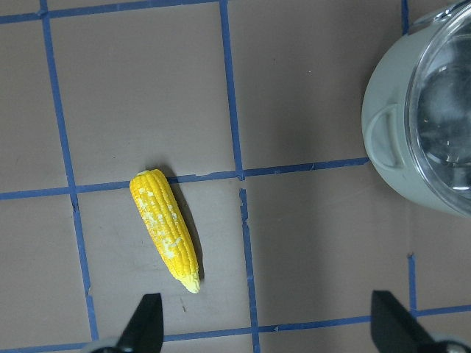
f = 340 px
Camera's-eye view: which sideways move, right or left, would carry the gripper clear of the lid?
left
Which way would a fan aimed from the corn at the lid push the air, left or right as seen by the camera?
right
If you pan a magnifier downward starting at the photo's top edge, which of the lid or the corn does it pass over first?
the lid
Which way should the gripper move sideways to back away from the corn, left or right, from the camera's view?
right
